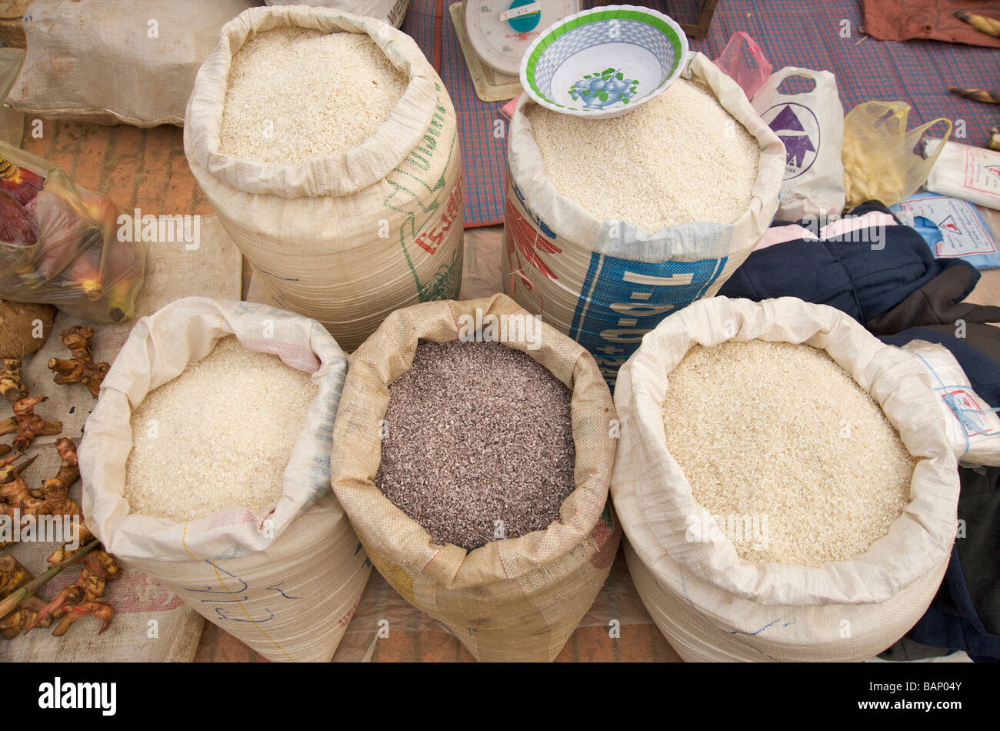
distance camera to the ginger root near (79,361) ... 118.5 centimeters
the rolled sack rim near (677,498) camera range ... 76.9 centimeters
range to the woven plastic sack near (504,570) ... 77.4 centimeters
